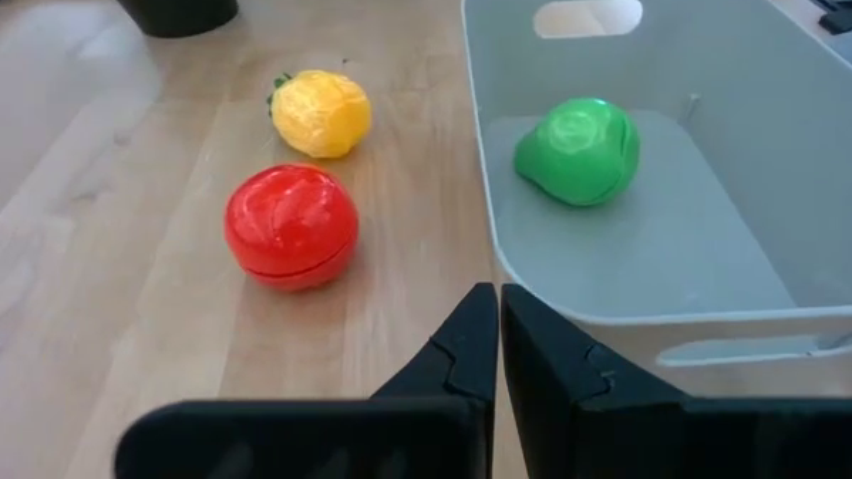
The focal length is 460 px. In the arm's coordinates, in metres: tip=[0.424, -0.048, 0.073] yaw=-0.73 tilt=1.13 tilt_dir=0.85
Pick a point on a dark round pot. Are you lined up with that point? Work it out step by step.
Dark round pot: pixel (178, 0)
Where the gripper would land if lowered straight down: (492, 432)
Error right in the image ≈ -0.227 m
Error up in the image ≈ 0.306 m
Image right, in the arm's axes = (cos(yaw), sin(yaw)) = (cos(-0.73), sin(-0.73)) = (0.745, -0.667)
Image up, in the arm's axes = (-sin(yaw), cos(yaw)) = (0.667, 0.745)
Move = error right · image right + error up · image up = -0.227 · (0.745, -0.667) + 0.306 · (0.667, 0.745) = (0.035, 0.379) m
New position = tip + move = (0.424, -0.048) + (0.035, 0.379) = (0.459, 0.331) m
Distance to move = √(0.035² + 0.379²) = 0.381 m
Lined up (within 0.02 m)? 0.381 ≥ 0.02, so no
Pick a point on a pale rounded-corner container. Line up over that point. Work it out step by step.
Pale rounded-corner container: pixel (731, 273)
Where the gripper would land if lowered straight down: (492, 432)
Error right in the image ≈ 0.111 m
Error up in the image ≈ 0.067 m
Image right, in the arm's axes = (cos(yaw), sin(yaw)) = (cos(-0.73), sin(-0.73)) = (0.745, -0.667)
Image up, in the arm's axes = (-sin(yaw), cos(yaw)) = (0.667, 0.745)
Move = error right · image right + error up · image up = 0.111 · (0.745, -0.667) + 0.067 · (0.667, 0.745) = (0.127, -0.024) m
New position = tip + move = (0.424, -0.048) + (0.127, -0.024) = (0.551, -0.072) m
Distance to move = √(0.127² + (-0.024)²) = 0.129 m
Lined up before moving (within 0.02 m)? 0.129 ≥ 0.02, so no
